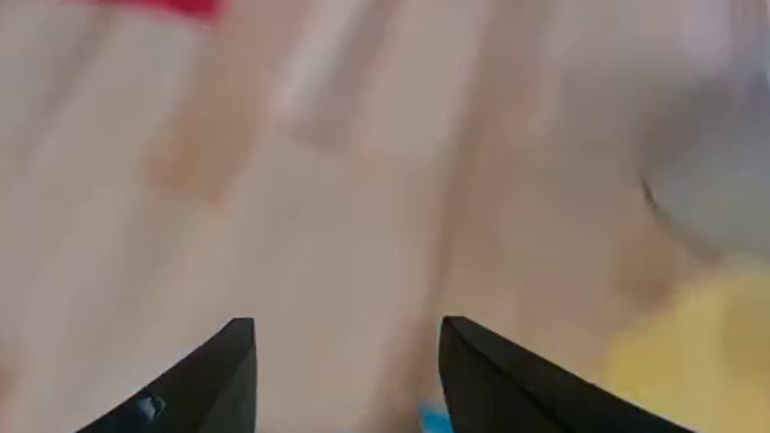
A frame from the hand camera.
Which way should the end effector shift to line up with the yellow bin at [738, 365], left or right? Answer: Right.
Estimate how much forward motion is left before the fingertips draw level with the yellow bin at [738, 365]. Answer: About 12 centimeters.
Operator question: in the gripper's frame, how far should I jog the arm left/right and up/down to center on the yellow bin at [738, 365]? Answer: Right 18 centimeters, then down 8 centimeters.
